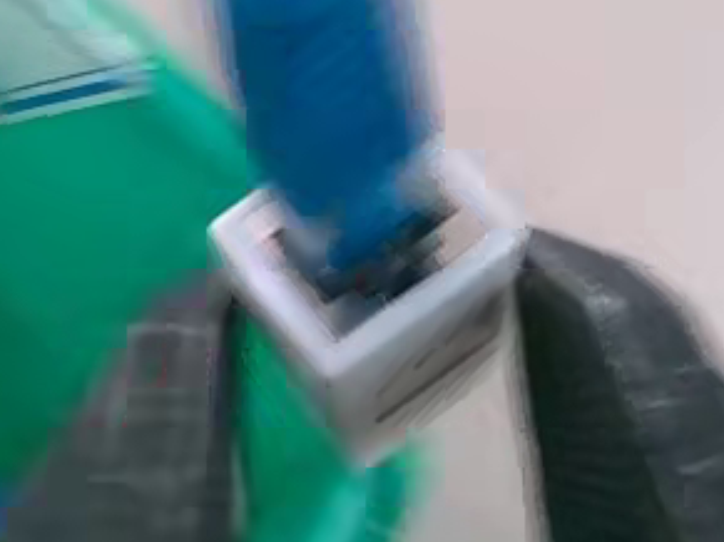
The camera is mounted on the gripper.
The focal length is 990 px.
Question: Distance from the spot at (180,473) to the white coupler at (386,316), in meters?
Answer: That's roughly 0.026 m.

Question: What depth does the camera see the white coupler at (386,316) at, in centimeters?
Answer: Its depth is about 8.4 cm.

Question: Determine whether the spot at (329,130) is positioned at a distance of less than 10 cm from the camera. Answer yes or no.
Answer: Yes.

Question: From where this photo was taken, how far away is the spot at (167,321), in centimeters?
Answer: Somewhere near 8.4 cm.

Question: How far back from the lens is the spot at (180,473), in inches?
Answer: The camera is 2.5 in from the spot at (180,473).

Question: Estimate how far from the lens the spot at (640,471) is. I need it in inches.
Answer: The camera is 2.6 in from the spot at (640,471).

